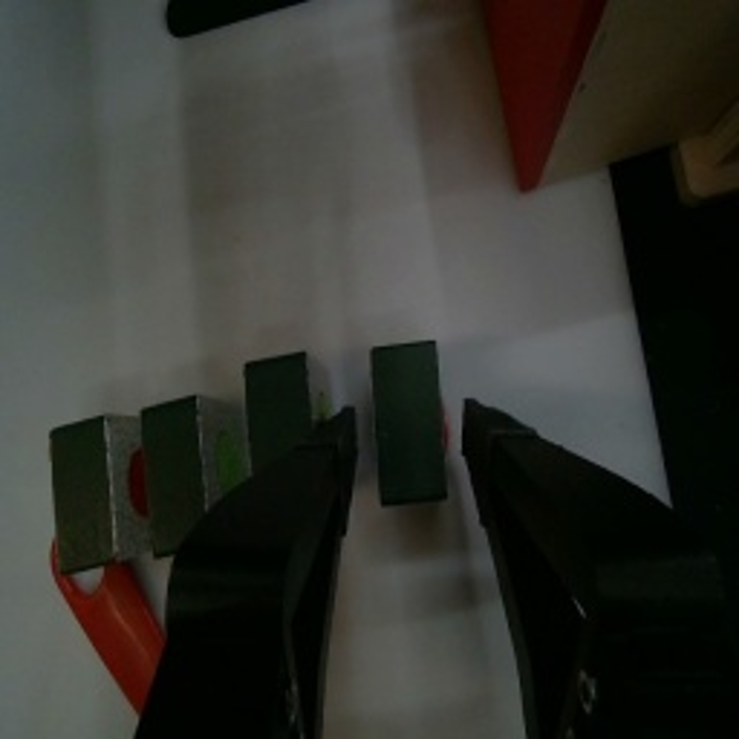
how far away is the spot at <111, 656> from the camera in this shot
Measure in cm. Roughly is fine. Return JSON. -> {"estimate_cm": 17}
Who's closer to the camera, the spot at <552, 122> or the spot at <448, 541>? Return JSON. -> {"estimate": "spot at <552, 122>"}
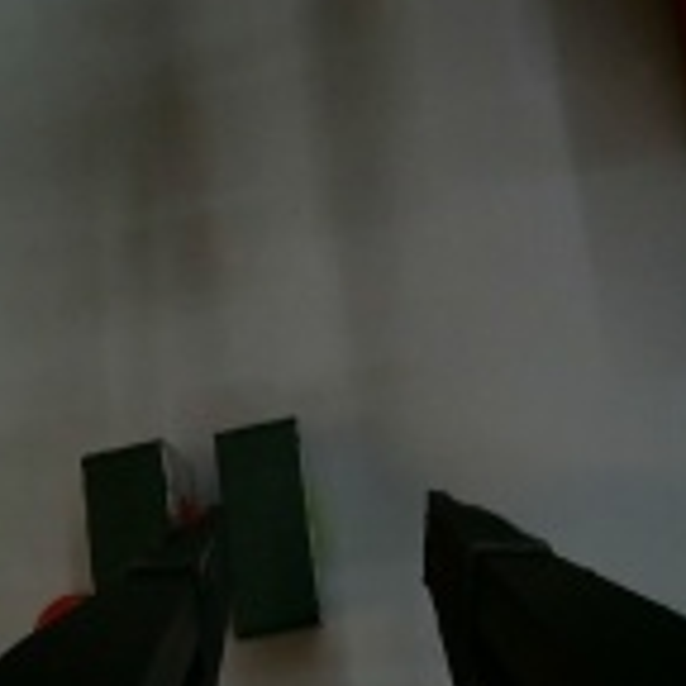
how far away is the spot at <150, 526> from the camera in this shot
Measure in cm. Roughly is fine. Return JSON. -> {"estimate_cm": 17}
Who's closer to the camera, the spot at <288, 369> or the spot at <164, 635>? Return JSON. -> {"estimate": "spot at <164, 635>"}
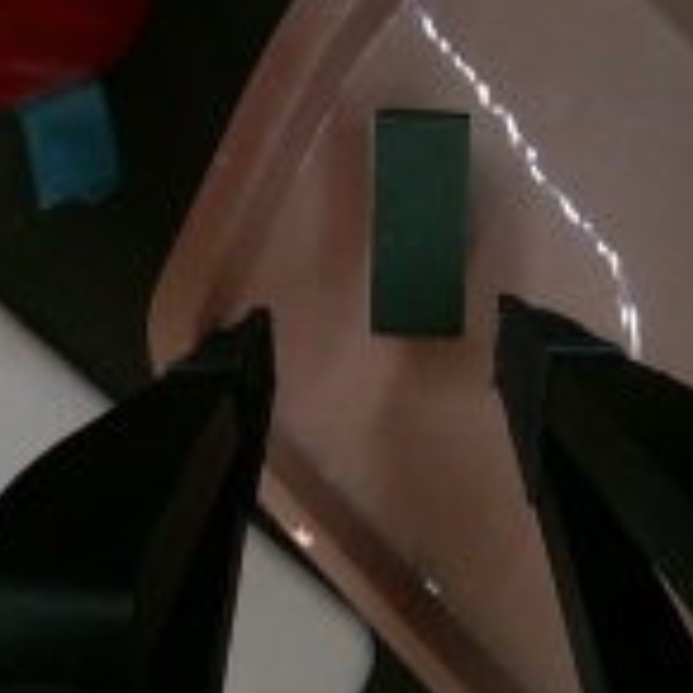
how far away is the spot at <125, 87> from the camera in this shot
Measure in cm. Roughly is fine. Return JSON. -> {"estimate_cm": 19}
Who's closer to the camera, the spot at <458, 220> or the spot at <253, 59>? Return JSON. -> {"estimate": "spot at <458, 220>"}
